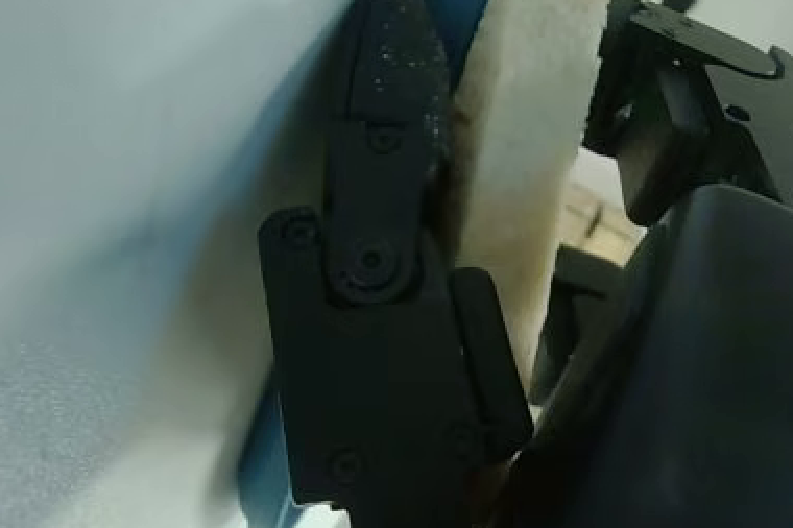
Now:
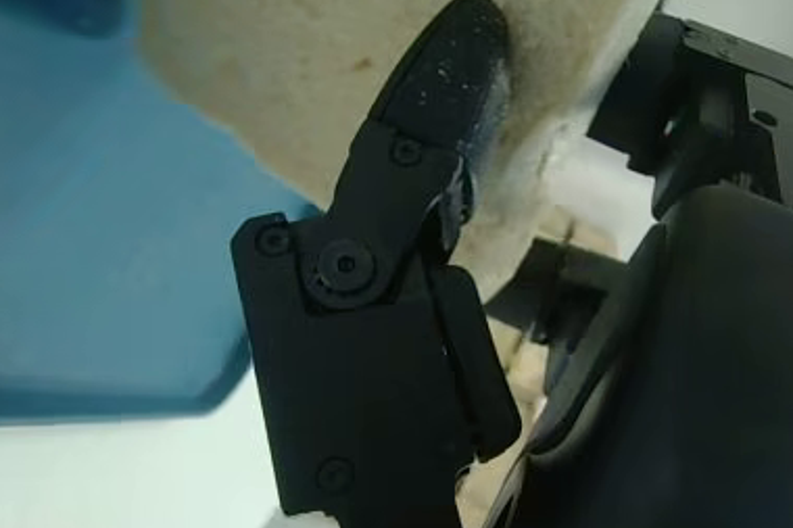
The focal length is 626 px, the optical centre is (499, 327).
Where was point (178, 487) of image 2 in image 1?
hidden
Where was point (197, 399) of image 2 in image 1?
hidden
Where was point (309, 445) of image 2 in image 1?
on the gripper
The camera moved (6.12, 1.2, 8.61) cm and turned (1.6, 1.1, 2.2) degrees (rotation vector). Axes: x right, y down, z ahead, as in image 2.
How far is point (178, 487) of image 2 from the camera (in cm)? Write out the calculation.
Same point in image 1: hidden, so can't triangulate
Depth ≈ 32.3 cm
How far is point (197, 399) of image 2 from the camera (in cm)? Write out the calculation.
Same point in image 1: hidden, so can't triangulate
Depth ≈ 28.2 cm
